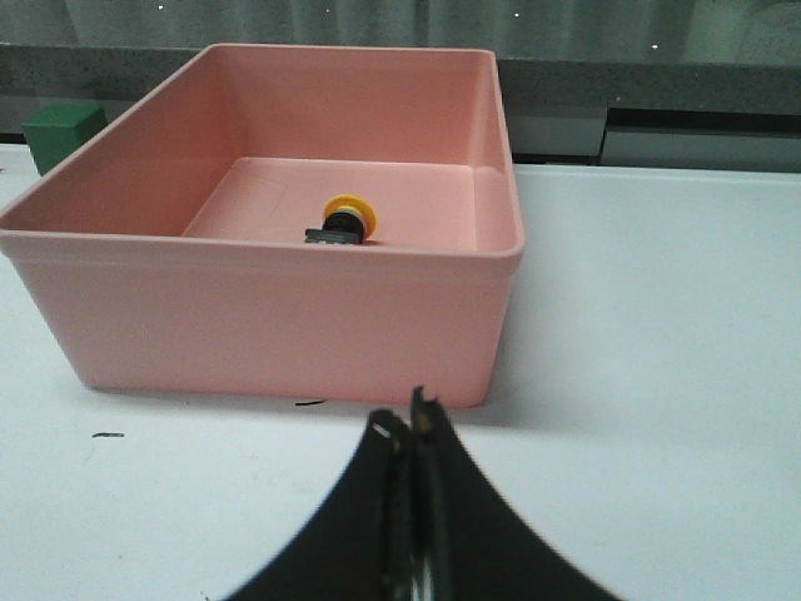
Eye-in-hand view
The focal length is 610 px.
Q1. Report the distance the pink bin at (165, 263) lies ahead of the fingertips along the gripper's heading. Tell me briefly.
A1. 15.7 centimetres ahead.

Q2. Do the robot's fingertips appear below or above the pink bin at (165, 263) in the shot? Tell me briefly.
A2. The robot's fingertips appear below the pink bin at (165, 263) in the shot.

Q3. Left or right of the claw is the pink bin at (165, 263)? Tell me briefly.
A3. Easy: left.

